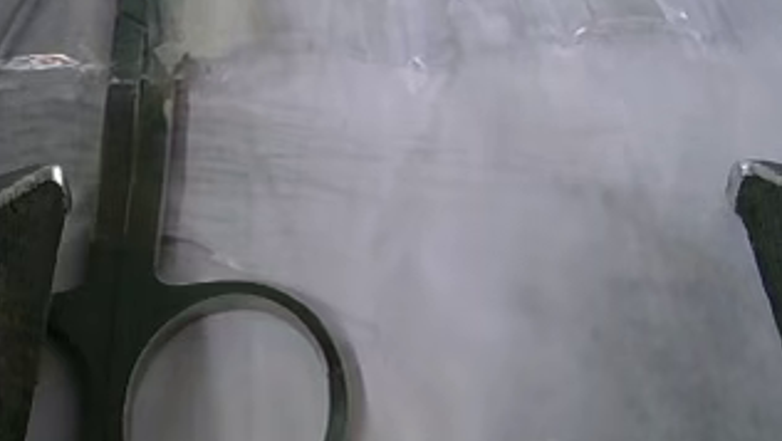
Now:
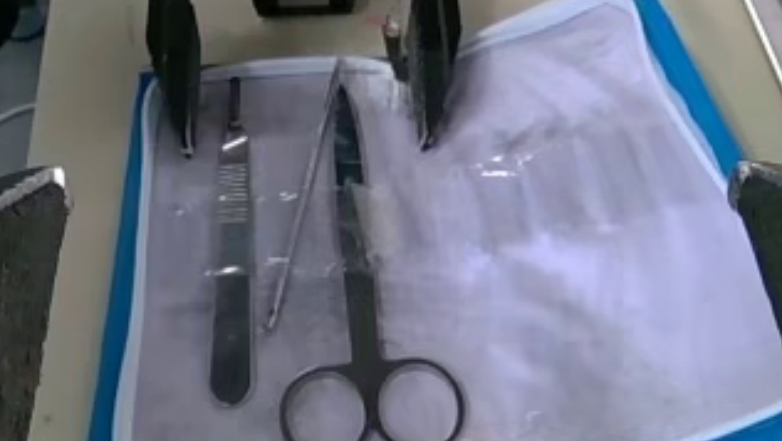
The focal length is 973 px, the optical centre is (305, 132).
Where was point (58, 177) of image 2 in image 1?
on the gripper
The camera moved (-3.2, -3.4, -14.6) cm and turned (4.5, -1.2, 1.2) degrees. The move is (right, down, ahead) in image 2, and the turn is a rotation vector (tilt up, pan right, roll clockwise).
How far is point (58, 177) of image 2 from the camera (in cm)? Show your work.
Match in image 1: it moves with the camera, so can't triangulate
Depth ≈ 9.6 cm
